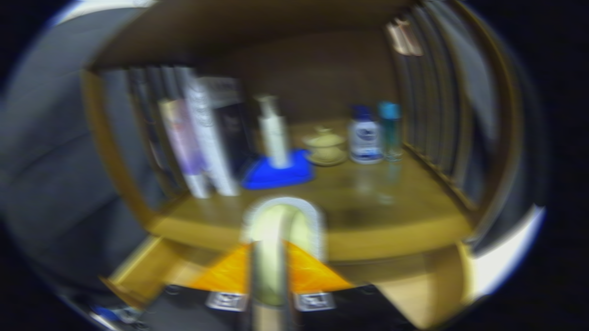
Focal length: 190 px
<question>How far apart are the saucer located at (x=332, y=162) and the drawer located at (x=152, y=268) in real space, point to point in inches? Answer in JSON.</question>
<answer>{"value_in": 18.1}</answer>
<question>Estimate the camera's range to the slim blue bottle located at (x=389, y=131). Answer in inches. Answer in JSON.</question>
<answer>{"value_in": 14.5}</answer>
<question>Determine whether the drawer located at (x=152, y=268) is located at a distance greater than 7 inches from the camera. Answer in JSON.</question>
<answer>{"value": true}</answer>
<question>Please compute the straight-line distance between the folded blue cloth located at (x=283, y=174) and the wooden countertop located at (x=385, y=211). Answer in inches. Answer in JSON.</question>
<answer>{"value_in": 8.2}</answer>
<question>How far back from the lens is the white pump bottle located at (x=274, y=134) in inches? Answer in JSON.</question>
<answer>{"value_in": 15.7}</answer>
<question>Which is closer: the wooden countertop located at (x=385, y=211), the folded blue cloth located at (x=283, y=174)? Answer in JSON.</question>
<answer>{"value": "wooden countertop"}</answer>
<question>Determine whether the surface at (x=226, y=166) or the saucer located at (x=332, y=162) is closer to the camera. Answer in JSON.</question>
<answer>{"value": "surface at (x=226, y=166)"}</answer>
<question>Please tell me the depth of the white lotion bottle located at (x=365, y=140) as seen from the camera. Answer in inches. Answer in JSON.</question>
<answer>{"value_in": 14.8}</answer>
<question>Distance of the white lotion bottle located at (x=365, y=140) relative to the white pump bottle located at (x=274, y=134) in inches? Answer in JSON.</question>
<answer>{"value_in": 7.6}</answer>
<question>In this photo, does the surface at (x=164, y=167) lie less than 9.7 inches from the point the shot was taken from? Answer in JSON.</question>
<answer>{"value": false}</answer>
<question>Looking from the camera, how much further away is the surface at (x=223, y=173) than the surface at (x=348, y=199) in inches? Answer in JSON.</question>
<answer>{"value_in": 2.2}</answer>
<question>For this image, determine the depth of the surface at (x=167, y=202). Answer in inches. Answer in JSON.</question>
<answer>{"value_in": 13.1}</answer>
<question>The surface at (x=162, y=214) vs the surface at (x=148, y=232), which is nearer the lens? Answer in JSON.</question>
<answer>{"value": "surface at (x=148, y=232)"}</answer>
